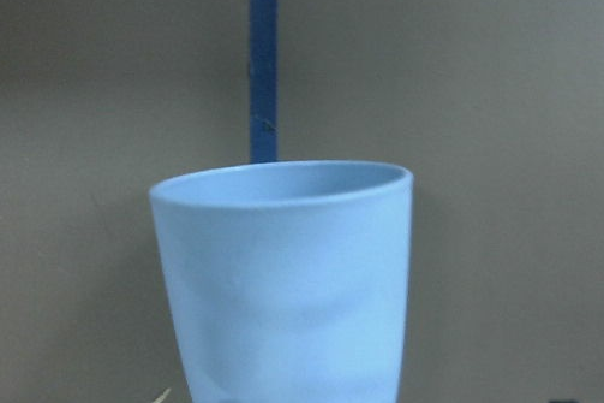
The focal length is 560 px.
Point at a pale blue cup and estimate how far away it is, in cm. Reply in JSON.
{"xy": [285, 255], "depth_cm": 15.6}
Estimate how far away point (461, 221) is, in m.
0.23
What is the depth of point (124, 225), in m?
0.21
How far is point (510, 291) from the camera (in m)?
0.23
